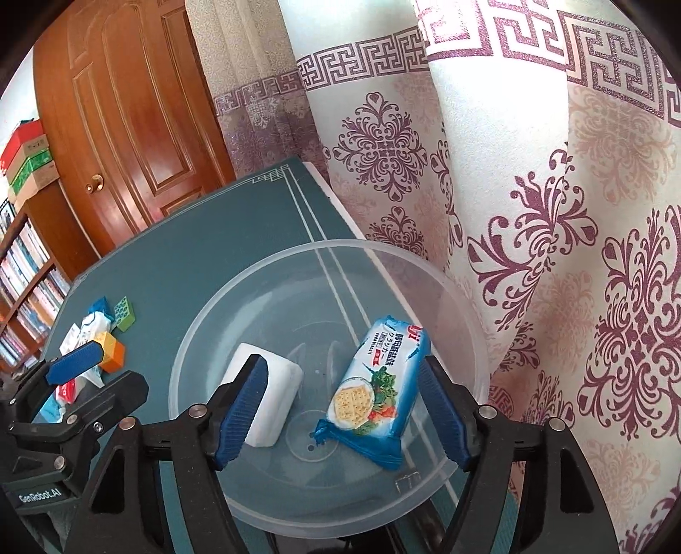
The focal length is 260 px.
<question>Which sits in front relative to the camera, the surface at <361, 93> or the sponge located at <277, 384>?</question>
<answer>The sponge located at <277, 384>.</answer>
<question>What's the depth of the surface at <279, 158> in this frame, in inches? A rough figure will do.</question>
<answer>21 inches.</answer>
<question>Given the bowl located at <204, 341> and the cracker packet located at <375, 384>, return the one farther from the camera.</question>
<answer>The bowl.</answer>
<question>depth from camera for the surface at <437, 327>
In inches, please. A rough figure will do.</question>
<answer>7 inches.</answer>
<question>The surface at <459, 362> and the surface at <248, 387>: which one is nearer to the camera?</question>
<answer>The surface at <248, 387>.</answer>
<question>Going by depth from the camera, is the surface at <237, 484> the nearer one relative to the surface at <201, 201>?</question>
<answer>Yes.</answer>
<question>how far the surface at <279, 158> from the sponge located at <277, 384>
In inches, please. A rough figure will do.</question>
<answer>21 inches.</answer>
